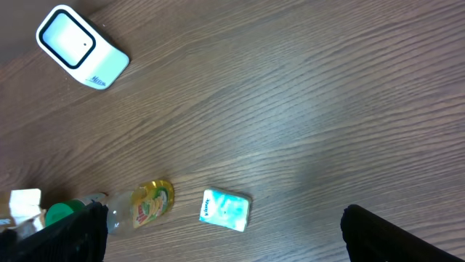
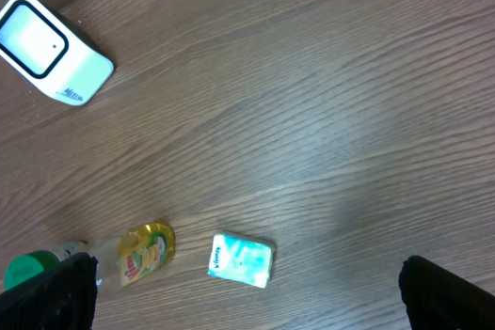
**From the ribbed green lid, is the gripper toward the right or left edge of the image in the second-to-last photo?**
right

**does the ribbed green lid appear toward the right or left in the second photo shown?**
left

